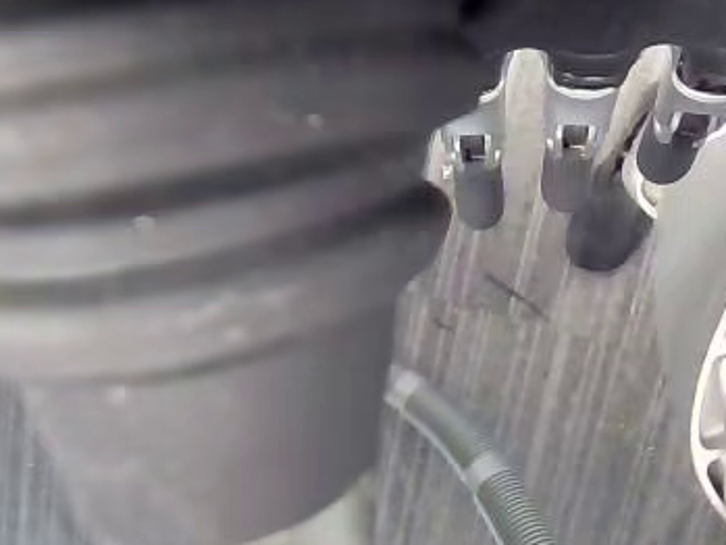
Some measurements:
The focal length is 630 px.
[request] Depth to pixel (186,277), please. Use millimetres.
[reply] 55 mm.
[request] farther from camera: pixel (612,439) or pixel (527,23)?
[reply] Pixel (612,439).
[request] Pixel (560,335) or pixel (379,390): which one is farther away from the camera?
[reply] Pixel (560,335).
